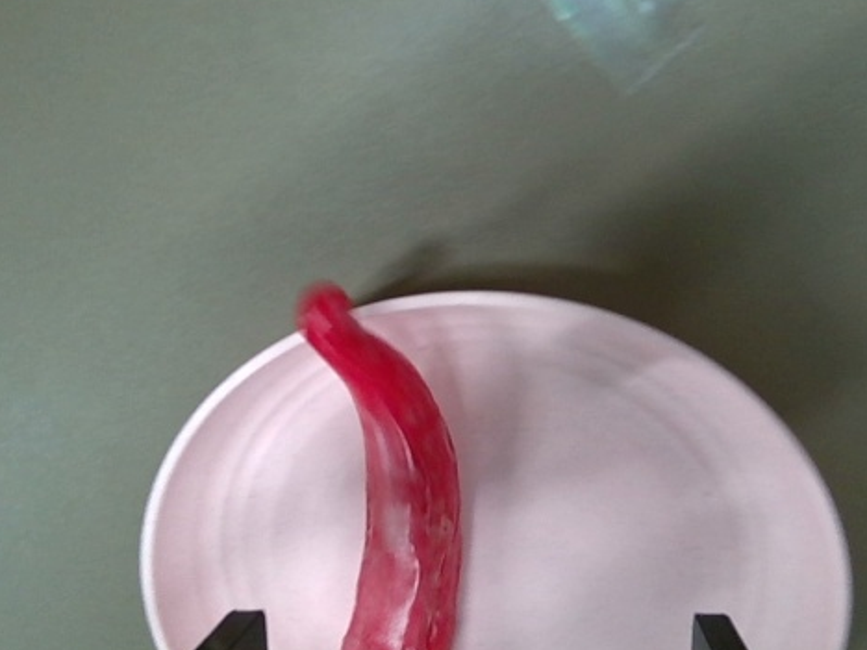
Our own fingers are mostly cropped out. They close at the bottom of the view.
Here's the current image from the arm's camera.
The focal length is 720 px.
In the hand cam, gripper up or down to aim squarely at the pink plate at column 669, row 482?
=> up
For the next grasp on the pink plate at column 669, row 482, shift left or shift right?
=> right
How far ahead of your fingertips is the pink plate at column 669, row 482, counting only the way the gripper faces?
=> 37 mm
